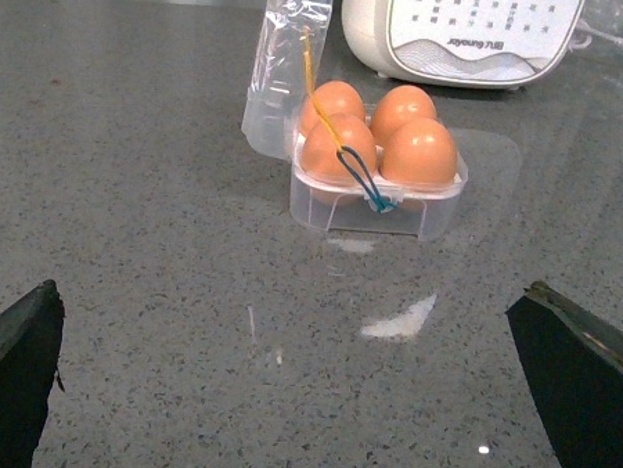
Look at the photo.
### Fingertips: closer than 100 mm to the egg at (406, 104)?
Nope

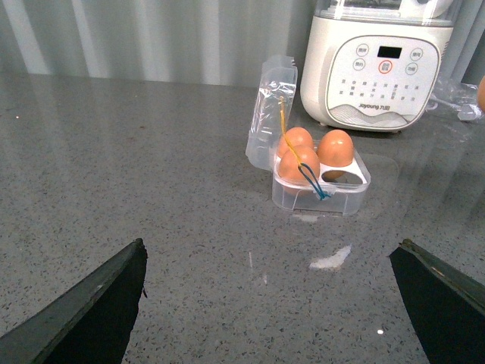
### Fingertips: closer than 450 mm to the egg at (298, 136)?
Yep

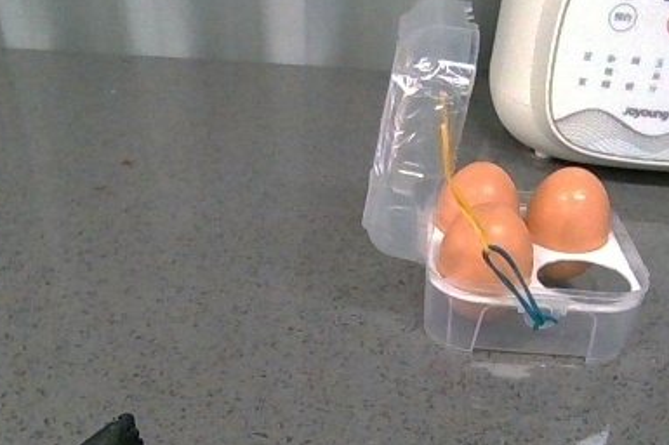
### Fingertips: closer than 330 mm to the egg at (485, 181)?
Yep

